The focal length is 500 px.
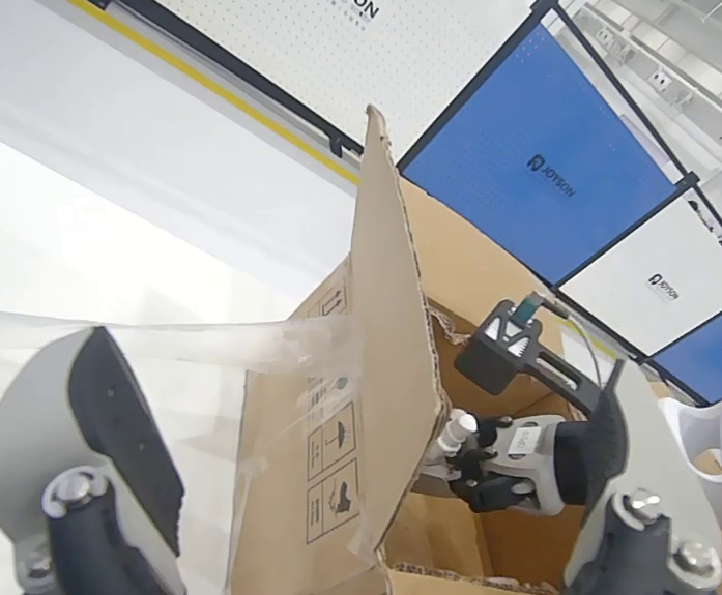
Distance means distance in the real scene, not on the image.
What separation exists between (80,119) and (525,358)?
1672 millimetres

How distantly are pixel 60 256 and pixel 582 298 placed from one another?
345.9cm

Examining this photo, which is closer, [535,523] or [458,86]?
[535,523]

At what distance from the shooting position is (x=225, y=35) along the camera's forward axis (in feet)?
7.102

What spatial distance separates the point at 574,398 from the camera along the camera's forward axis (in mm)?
289

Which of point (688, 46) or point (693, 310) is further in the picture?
point (688, 46)

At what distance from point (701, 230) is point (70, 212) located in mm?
3510

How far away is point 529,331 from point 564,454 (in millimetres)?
83

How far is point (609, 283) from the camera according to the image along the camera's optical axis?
329.1 centimetres

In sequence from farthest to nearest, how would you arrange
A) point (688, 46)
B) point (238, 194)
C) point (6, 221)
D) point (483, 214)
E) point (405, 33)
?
point (688, 46)
point (483, 214)
point (405, 33)
point (238, 194)
point (6, 221)

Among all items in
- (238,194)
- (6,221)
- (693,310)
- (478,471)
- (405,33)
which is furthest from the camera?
(693,310)

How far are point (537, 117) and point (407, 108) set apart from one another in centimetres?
65.5

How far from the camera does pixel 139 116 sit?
68.05 inches

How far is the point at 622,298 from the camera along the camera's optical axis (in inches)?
133.73

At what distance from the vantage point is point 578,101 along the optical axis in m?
2.473

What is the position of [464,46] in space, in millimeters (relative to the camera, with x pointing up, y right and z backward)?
(1117, 459, -2270)

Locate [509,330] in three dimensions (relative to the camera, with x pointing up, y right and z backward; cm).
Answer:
(-1.9, 8.6, -28.7)

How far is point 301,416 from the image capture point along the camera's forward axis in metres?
0.328

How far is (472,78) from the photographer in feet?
7.778

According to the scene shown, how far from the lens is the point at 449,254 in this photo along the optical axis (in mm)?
478

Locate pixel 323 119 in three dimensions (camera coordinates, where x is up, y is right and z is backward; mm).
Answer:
(853, -177, -2449)

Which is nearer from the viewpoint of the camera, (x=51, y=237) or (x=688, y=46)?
(x=51, y=237)

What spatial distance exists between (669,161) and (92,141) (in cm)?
279.6
